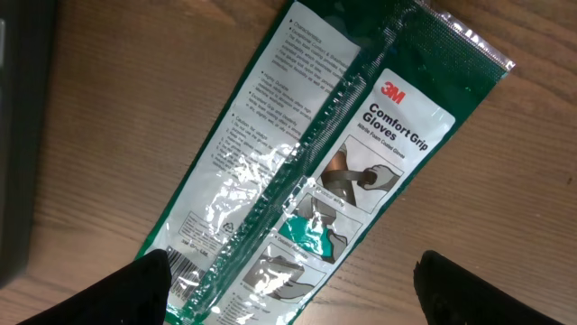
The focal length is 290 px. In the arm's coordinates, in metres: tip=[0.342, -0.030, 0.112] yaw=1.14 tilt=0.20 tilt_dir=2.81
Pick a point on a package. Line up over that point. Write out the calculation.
Package: pixel (371, 73)
Going straight down, the gripper lands at: (292, 168)
Offset right in the picture ≈ 0.050 m
Offset up in the picture ≈ 0.065 m
Picture right, in the arm's axes = (cos(yaw), sin(yaw)) = (cos(1.14), sin(1.14)) = (0.418, 0.909)
Picture up, in the arm's axes = (-sin(yaw), cos(yaw)) = (-0.909, 0.418)
Move = offset right × picture right + offset up × picture up = 0.050 × (0.418, 0.909) + 0.065 × (-0.909, 0.418) = (-0.038, 0.073) m
New position = tip + move = (0.342, -0.030) + (-0.038, 0.073) = (0.304, 0.043) m
Length of the move = √((-0.038)² + 0.073²) = 0.082 m
Lined up to begin with (within 0.02 m)? 0.082 ≥ 0.02, so no
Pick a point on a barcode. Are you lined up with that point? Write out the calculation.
Barcode: pixel (187, 273)
Going straight down, the gripper lands at: (292, 168)
Offset right in the picture ≈ -0.087 m
Offset up in the picture ≈ -0.094 m
Picture right, in the arm's axes = (cos(yaw), sin(yaw)) = (cos(1.14), sin(1.14)) = (0.418, 0.909)
Picture up, in the arm's axes = (-sin(yaw), cos(yaw)) = (-0.909, 0.418)
Move = offset right × picture right + offset up × picture up = -0.087 × (0.418, 0.909) + (-0.094) × (-0.909, 0.418) = (0.049, -0.118) m
New position = tip + move = (0.342, -0.030) + (0.049, -0.118) = (0.391, -0.148) m
Length of the move = √(0.049² + (-0.118)²) = 0.128 m
Lined up (within 0.02 m)? 0.128 ≥ 0.02, so no
